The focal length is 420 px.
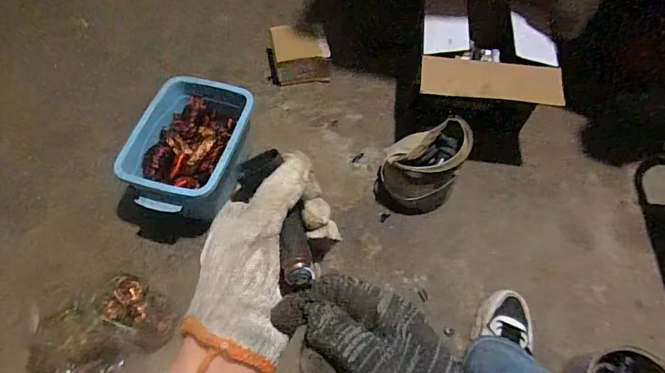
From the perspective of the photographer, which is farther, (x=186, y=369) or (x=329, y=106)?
(x=329, y=106)

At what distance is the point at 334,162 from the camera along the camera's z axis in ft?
2.993

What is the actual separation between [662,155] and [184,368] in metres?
0.981

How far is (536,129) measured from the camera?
3.151ft

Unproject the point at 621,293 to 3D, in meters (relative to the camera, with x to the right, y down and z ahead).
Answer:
(0.519, 0.193, 0.760)

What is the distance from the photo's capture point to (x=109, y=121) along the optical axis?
44.73 inches

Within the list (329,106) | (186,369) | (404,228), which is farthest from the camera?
(329,106)

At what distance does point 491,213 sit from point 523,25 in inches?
14.87

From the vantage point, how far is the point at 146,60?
111.0 cm

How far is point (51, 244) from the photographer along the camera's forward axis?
102.6 cm

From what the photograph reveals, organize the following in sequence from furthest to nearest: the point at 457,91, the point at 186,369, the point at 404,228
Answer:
the point at 404,228, the point at 457,91, the point at 186,369

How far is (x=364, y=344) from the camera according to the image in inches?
9.15

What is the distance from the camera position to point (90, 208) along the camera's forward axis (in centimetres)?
109.9

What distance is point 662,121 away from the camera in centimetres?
83.8

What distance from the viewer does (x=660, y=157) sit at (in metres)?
0.855

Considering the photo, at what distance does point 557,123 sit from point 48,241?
4.018ft

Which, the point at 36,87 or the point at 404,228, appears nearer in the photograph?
the point at 404,228

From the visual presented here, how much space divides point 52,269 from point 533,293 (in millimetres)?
1069

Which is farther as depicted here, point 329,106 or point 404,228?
point 329,106

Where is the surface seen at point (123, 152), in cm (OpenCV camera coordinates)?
(-38.5, -6.3, 78.0)

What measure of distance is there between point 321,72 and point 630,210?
722mm

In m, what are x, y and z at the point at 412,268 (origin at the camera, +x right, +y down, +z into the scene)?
(0.156, 0.159, 0.823)

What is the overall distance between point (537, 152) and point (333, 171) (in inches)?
17.96
